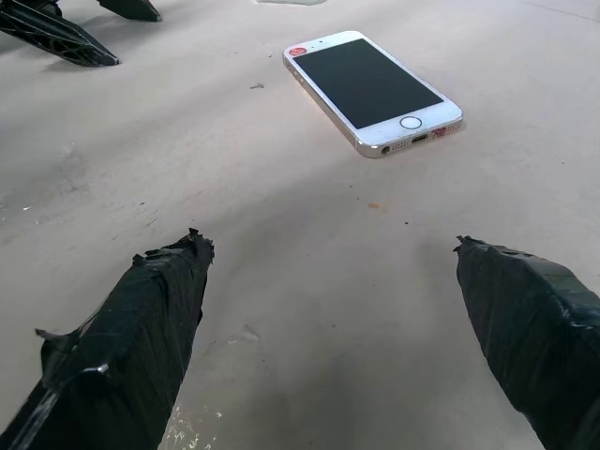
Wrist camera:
Q1. The spot at 481,190 vs the spot at 257,157: is the first one nearer the camera?
A1. yes

Q2. The spot at 206,86 vs the spot at 354,282: is the first one nearer the camera?
A2. no

Q3. The spot at 21,187 vs the spot at 340,191: is the first one nearer the camera?
A3. no

Q4. If you stretched a string from the spot at 257,157 straight to the spot at 255,108, how long would it be?
A4. Going straight from the spot at 257,157 to the spot at 255,108 covers 43 millimeters.

Q5. Would you say the spot at 255,108 sits under 100 millimeters away from the camera?
A5. no

Q6. Checking: how far is the spot at 21,187 from the spot at 481,190?
A6. The estimated distance from the spot at 481,190 to the spot at 21,187 is 215 millimeters.

